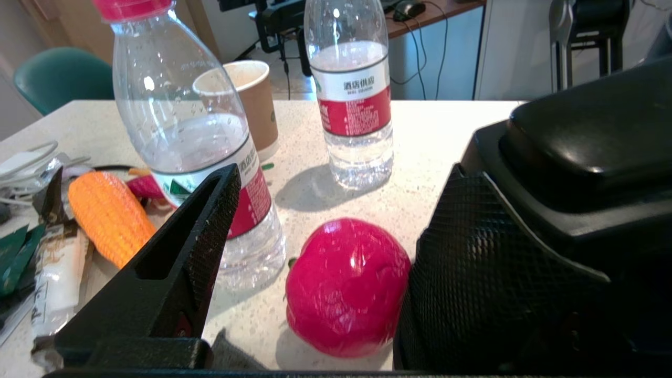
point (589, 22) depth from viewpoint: 100.8 centimetres
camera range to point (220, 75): 18.4 centimetres
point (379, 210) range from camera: 31.2 centimetres
